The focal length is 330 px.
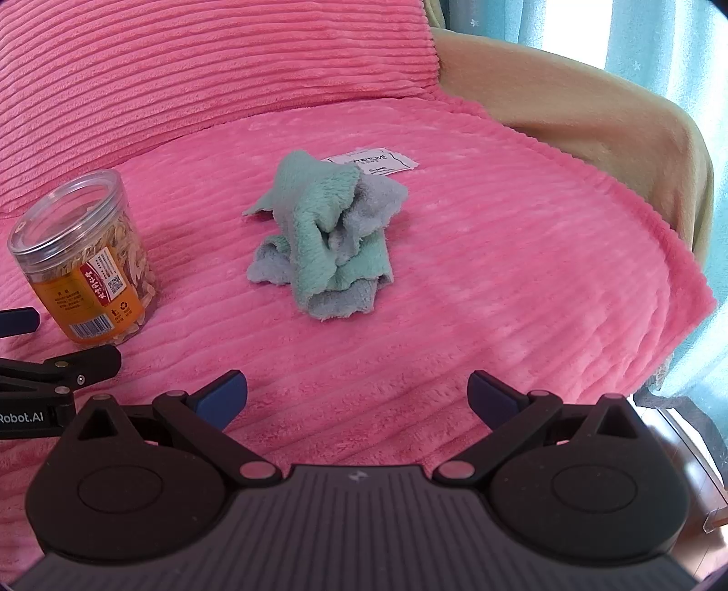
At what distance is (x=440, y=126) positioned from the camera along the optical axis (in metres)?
0.437

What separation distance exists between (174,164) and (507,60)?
0.527 metres

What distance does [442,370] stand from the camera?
0.176 meters

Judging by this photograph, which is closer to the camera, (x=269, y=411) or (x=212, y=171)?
(x=269, y=411)

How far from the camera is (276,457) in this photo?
14.2cm

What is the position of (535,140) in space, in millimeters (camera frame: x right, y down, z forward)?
(255, -219, 405)

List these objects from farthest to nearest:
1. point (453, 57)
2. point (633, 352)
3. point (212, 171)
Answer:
point (453, 57), point (212, 171), point (633, 352)

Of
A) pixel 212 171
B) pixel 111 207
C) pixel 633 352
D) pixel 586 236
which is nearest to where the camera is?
pixel 111 207

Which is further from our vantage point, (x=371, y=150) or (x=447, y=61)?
(x=447, y=61)

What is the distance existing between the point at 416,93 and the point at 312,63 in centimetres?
21.4

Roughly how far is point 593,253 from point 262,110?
489 millimetres

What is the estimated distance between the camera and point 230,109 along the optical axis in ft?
1.434

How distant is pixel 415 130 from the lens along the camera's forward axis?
41.6 centimetres

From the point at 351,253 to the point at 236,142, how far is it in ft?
1.010

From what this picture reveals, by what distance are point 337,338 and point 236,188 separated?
20.2cm

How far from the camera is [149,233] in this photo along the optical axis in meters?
0.259

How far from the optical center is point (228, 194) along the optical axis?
0.297 metres

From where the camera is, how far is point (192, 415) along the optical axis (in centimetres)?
7.4

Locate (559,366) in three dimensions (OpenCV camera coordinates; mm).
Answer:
(123, 44, 179)

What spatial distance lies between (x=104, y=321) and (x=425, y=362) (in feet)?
0.618

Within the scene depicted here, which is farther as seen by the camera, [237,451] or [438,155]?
[438,155]

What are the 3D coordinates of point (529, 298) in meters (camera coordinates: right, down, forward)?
(0.116, 0.003, 0.210)

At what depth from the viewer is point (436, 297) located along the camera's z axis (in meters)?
0.208
